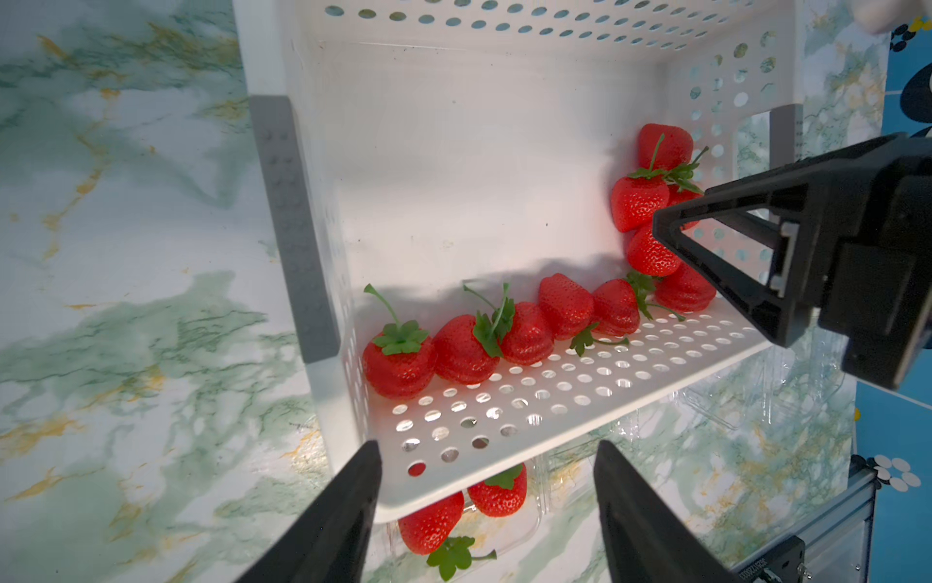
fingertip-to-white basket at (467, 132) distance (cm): 17.7
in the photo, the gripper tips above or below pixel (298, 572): above
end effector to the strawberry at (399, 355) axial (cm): 7.6
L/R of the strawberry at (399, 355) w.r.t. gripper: left
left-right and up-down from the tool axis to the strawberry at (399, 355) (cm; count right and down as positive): (-4.3, 2.7)
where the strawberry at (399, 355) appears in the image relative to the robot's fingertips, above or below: above
